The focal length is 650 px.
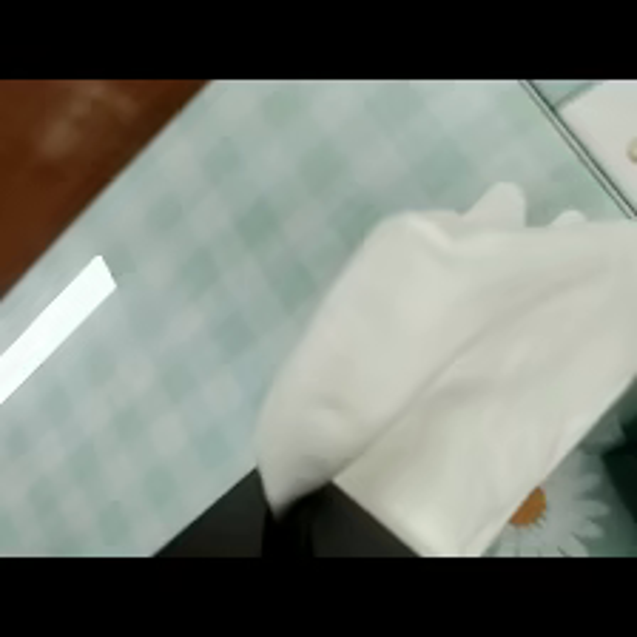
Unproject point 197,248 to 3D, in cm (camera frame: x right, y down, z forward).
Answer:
(-8.1, -10.8, 66.7)

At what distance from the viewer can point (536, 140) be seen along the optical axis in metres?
0.521

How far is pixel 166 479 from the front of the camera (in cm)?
67.8

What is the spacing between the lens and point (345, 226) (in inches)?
23.37

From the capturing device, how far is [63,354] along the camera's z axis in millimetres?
750

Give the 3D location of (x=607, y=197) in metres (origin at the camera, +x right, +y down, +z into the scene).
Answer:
(0.250, -0.119, 0.495)

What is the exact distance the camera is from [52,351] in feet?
2.497

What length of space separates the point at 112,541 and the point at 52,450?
13.0 cm

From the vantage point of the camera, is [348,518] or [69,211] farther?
[69,211]

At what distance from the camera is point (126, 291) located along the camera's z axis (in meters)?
0.710

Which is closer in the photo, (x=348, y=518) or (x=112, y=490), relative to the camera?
(x=348, y=518)

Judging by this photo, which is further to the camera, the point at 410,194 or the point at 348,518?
the point at 410,194

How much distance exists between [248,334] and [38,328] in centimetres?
29.0

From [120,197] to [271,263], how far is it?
0.209m

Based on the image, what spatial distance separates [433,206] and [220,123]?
0.243 m

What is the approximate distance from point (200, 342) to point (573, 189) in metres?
0.363

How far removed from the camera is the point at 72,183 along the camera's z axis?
2.473ft

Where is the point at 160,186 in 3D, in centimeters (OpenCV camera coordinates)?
(-12.3, -17.9, 69.4)

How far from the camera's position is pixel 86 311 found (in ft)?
2.417

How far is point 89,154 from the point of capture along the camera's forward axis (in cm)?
74.4

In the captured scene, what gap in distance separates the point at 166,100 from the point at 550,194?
403 mm
